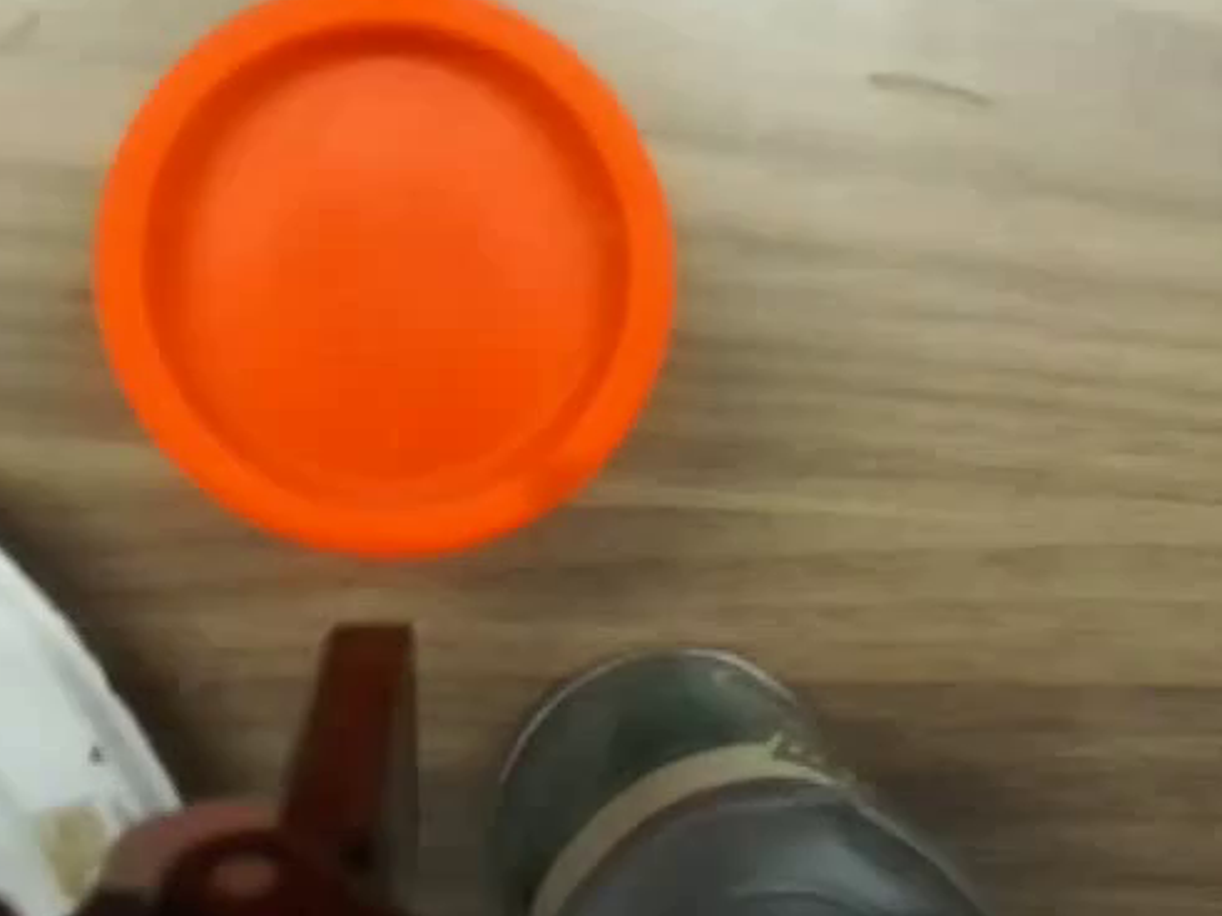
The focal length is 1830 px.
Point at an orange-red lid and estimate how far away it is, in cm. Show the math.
Pixel: (387, 282)
Endpoints: (95, 268), (673, 268)
Apparent span = 673 - 95 = 578 px
True span ≈ 5.0 cm
Distance from the camera = focal length * true span / apparent span = 1830 * 5.0 / 578 = 15.8 cm
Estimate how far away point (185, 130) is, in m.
0.157
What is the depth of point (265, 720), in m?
0.217
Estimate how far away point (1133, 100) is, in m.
0.219
